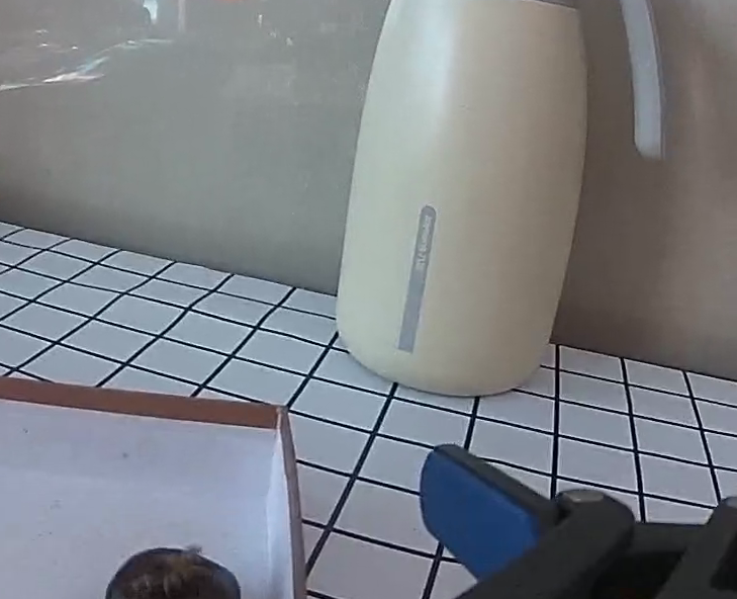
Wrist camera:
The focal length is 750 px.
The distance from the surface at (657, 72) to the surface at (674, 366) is 248 mm.
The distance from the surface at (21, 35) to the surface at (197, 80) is 174 mm.
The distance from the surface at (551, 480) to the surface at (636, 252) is 217 mm.
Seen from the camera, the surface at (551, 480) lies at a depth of 362 mm.
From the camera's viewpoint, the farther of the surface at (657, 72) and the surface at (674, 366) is the surface at (674, 366).
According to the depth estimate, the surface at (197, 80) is 546 mm from the camera.
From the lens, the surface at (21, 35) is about 566 mm away.
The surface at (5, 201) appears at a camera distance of 621 mm.
